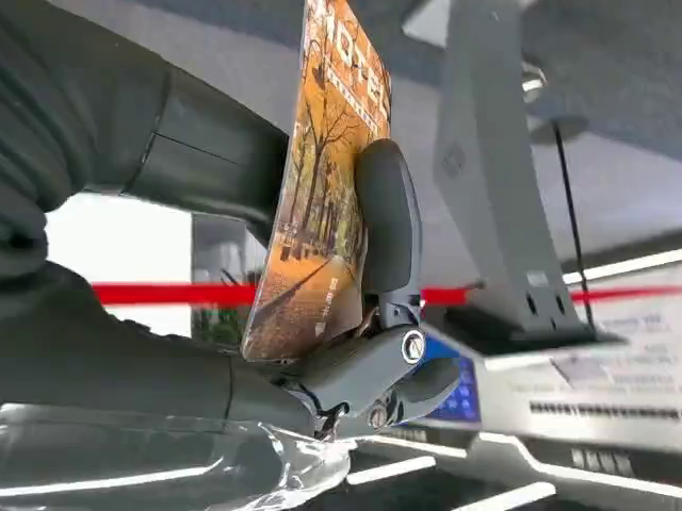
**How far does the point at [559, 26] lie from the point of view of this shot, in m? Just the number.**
1.51

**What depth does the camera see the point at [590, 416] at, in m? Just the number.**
5.20

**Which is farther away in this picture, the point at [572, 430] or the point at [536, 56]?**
point at [572, 430]

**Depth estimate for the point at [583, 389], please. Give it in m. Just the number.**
5.30

